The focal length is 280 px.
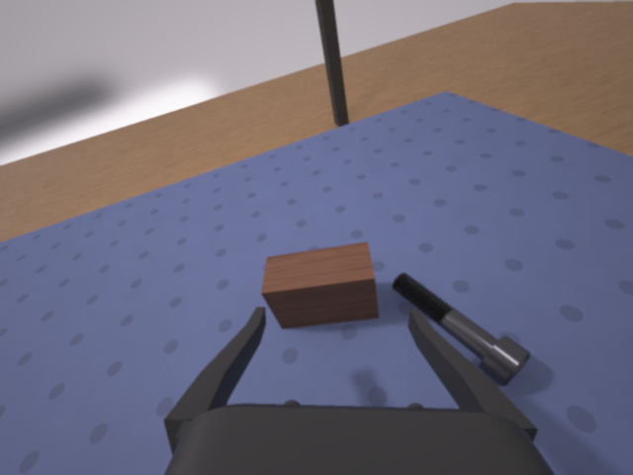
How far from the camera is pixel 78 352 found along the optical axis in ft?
0.780

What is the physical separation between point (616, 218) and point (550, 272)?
85mm

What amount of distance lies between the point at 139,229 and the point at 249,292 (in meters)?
0.215

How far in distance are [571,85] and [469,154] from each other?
2.581m

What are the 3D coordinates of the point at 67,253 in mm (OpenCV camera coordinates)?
(-319, 21, 355)

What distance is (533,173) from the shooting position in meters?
0.282

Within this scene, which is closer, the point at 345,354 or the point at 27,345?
the point at 345,354

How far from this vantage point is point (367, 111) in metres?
2.453

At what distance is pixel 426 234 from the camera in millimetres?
253

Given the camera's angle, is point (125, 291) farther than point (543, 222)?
Yes

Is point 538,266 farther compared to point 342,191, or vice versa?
point 342,191

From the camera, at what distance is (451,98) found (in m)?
0.453

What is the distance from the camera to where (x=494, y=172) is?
296 mm

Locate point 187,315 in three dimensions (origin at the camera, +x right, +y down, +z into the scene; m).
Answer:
(-0.113, 0.068, 0.243)

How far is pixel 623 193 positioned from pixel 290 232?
301mm

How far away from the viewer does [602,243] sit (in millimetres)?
209

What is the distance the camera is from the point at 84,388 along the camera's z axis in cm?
21.2
